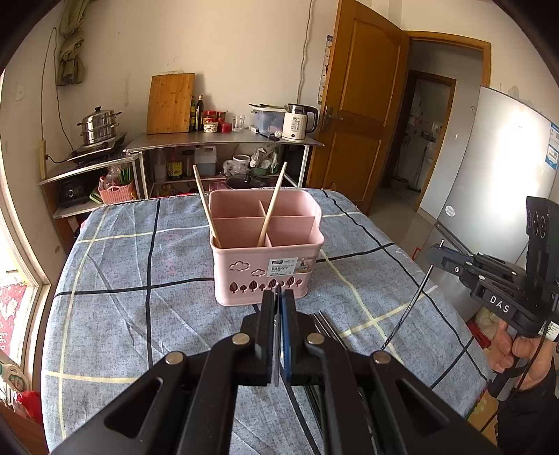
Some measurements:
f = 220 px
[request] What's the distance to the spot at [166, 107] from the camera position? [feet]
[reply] 3.6 ft.
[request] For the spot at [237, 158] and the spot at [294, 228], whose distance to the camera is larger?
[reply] The spot at [237, 158].
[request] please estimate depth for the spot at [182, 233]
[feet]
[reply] 1.4 ft.
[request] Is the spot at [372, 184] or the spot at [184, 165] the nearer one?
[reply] The spot at [184, 165].
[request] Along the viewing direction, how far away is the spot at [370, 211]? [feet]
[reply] 7.3 ft.
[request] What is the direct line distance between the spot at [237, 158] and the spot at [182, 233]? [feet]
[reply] 4.2 ft.
